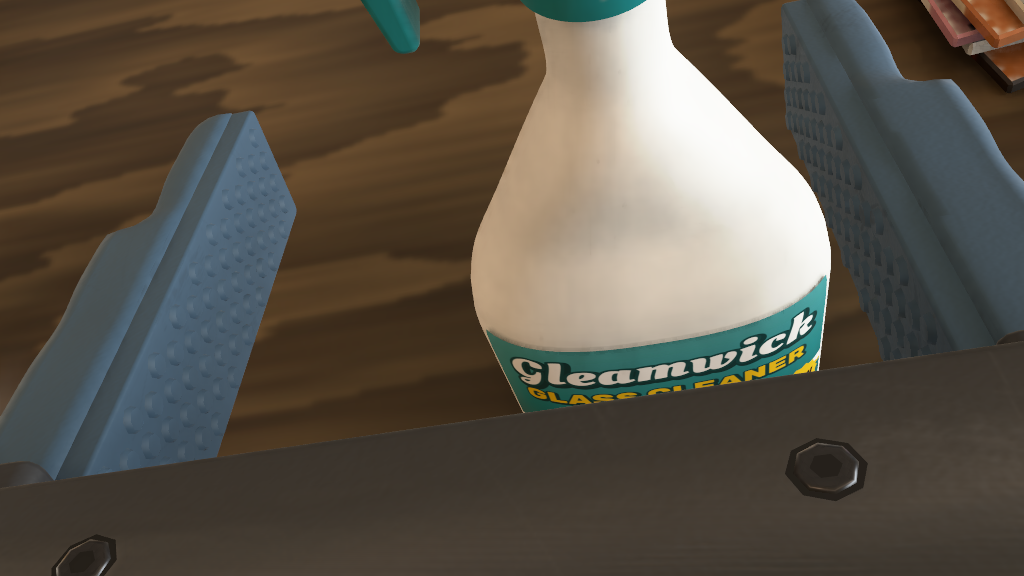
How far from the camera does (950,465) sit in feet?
0.188

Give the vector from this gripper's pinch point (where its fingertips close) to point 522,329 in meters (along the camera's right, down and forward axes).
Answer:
(0.002, 0.039, 0.119)

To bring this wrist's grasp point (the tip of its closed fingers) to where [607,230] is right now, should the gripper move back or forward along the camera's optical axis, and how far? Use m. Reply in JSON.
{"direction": "forward", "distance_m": 0.086}

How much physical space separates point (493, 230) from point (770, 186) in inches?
2.87

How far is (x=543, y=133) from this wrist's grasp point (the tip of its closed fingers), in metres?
0.075

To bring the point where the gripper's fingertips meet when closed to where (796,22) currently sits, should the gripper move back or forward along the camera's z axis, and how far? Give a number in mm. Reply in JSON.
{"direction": "back", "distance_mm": 18}

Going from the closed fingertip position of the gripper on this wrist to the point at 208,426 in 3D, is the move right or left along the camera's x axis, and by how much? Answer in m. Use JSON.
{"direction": "left", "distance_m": 0.039}

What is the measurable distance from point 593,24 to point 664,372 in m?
0.123

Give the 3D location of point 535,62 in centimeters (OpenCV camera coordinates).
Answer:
(1.2, -11.2, 47.6)

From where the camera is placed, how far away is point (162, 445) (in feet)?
0.355

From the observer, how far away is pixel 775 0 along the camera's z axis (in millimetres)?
463

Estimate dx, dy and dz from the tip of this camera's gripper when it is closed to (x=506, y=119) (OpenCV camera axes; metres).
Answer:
(-0.004, -0.054, 0.309)

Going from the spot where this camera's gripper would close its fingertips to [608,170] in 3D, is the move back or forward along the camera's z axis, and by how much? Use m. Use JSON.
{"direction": "forward", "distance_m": 0.068}

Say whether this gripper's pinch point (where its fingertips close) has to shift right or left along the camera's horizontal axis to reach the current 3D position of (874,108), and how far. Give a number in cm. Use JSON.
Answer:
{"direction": "right", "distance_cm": 4.0}

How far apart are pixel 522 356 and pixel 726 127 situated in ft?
0.302

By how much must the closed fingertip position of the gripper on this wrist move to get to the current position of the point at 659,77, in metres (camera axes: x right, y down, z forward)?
(0.031, -0.018, 0.057)

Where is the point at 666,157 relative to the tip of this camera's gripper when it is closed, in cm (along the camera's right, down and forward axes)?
(3.4, -0.2, 6.7)

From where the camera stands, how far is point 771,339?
0.275 meters

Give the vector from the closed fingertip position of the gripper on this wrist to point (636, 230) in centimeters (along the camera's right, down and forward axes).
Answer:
(2.9, 1.3, 8.6)

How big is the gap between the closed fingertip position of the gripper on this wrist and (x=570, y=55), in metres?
0.054
